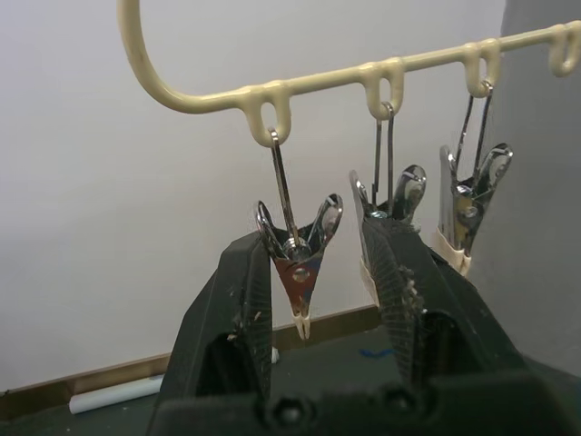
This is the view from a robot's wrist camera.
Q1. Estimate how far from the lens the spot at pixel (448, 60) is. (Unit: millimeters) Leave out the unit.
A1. 156

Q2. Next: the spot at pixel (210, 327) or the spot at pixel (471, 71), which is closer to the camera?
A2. spot at pixel (210, 327)

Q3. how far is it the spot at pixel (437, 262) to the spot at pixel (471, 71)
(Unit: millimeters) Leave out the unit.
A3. 127

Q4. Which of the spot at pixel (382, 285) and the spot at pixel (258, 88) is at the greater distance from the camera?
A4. spot at pixel (258, 88)

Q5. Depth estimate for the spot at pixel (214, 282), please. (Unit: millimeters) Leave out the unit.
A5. 78

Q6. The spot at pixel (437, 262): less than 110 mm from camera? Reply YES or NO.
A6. YES

